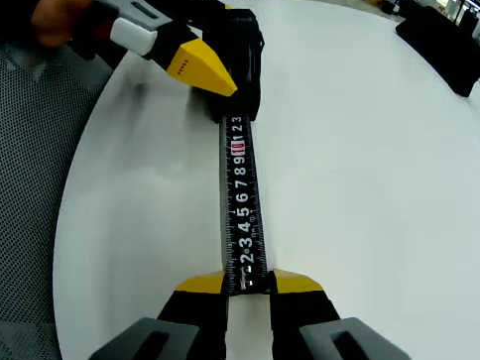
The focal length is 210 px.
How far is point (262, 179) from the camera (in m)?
0.155
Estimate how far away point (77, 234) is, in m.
0.136
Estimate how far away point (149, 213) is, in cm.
14.5
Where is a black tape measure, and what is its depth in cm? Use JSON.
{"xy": [246, 259], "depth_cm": 11.6}
